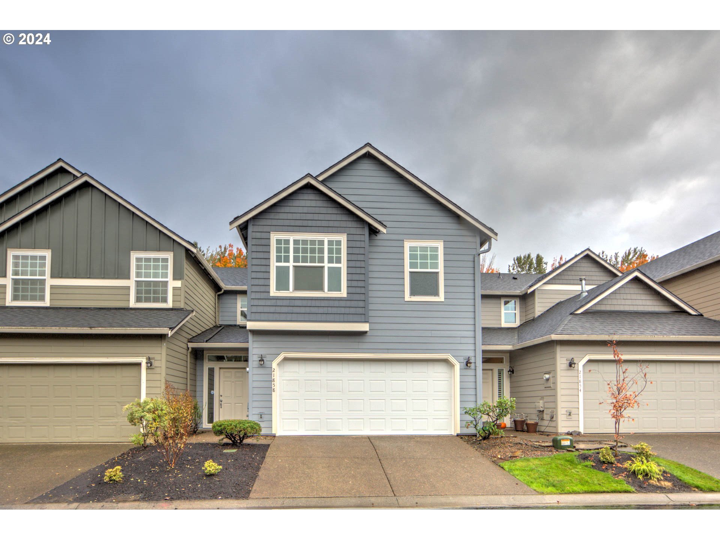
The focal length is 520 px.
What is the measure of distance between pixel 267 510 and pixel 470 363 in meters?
7.90

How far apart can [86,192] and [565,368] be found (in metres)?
14.7

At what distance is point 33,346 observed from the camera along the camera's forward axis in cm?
1342

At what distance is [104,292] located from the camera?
49.2 feet

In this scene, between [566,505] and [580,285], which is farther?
[580,285]

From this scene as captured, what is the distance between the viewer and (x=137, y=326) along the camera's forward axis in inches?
533

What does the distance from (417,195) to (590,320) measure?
21.2 ft

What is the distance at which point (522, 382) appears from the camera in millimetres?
17141

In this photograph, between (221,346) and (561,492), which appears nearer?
(561,492)

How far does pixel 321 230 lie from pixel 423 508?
25.7ft

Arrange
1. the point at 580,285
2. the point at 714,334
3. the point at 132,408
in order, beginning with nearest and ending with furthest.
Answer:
the point at 132,408
the point at 714,334
the point at 580,285

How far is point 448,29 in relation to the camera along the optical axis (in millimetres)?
10648

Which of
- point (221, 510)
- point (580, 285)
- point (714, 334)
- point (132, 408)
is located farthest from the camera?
point (580, 285)

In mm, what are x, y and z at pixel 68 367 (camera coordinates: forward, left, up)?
(13555, 7576, -2538)

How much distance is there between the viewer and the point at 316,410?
13.6 m

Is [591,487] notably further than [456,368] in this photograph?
No

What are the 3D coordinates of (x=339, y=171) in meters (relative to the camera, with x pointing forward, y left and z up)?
(15.05, 0.58, 2.83)

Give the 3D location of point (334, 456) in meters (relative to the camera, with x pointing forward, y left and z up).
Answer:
(10.93, 0.53, -3.91)

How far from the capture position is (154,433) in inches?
416

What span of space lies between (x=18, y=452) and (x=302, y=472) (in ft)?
23.8

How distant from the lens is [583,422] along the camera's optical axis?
14.4m

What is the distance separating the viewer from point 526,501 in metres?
8.19

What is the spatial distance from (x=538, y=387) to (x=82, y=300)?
1368 centimetres
